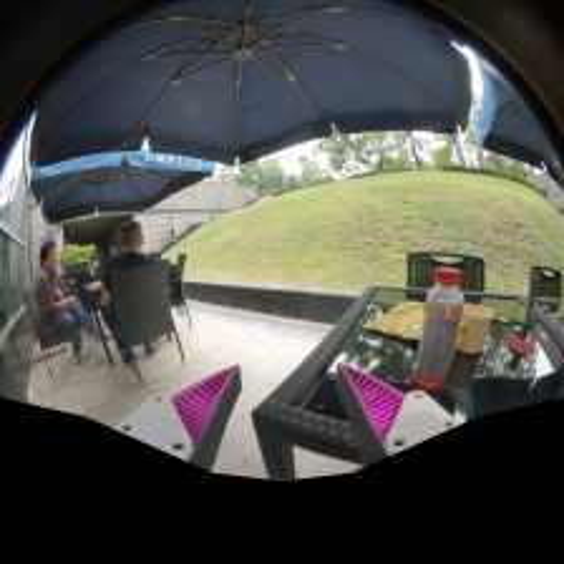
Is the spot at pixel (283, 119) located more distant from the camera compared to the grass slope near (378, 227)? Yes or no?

no

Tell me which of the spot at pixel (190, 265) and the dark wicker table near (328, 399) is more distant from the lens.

the spot at pixel (190, 265)

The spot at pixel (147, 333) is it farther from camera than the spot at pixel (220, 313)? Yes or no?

no

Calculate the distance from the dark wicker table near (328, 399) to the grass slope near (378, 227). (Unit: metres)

approx. 3.78 m

